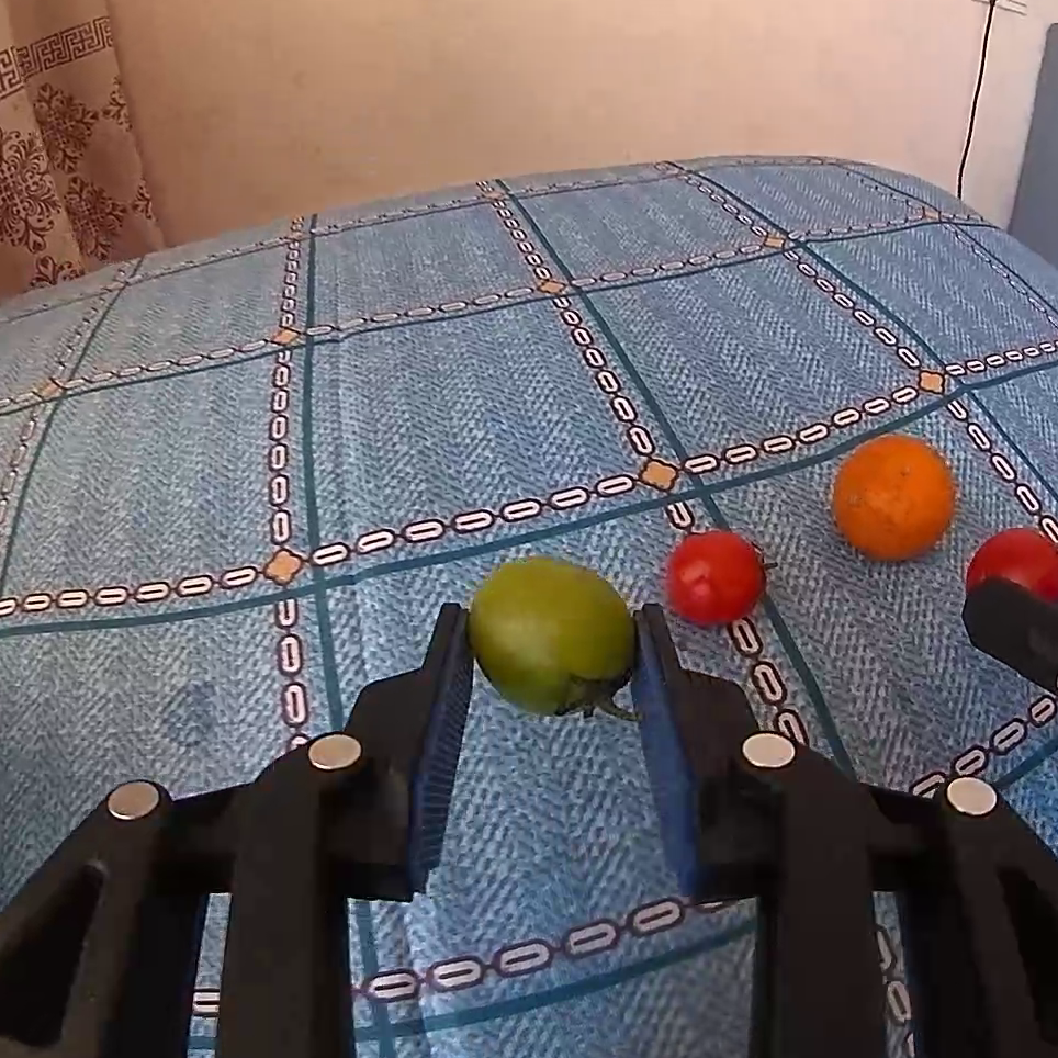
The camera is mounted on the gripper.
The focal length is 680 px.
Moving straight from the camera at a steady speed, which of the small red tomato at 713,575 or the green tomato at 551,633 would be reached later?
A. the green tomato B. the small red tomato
B
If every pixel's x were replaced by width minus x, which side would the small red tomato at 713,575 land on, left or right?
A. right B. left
B
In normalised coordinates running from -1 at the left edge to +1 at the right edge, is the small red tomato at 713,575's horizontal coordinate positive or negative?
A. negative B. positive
B
